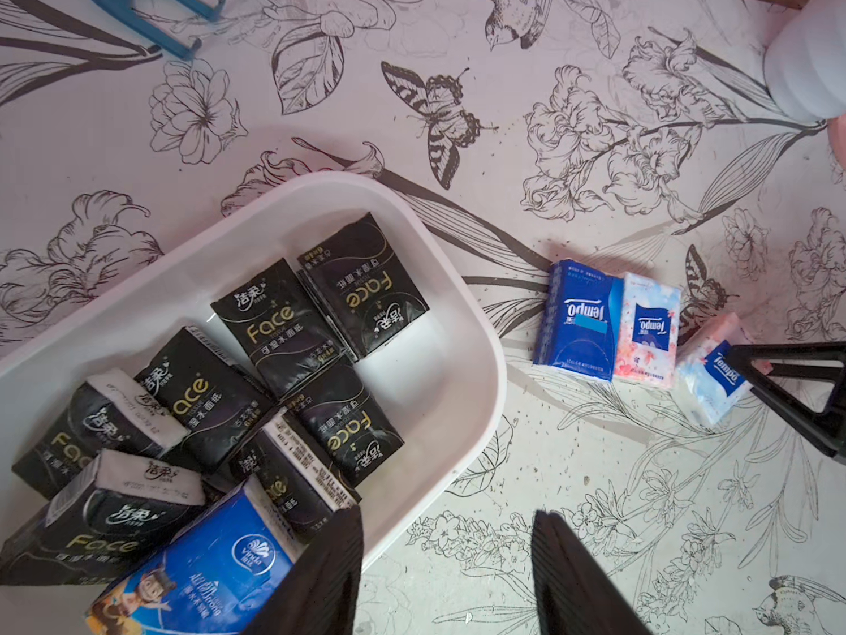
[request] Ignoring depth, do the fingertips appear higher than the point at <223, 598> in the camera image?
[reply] yes
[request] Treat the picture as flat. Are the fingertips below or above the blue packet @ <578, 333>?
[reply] below
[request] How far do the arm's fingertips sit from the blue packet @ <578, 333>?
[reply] approximately 18.9cm
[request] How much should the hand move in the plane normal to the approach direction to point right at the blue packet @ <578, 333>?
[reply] 8.7cm to the right, 3.8cm down
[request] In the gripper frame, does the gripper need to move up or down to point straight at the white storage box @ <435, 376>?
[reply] down
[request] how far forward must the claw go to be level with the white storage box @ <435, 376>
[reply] approximately 15.4cm
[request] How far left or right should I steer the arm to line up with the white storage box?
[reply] 1.0cm to the left
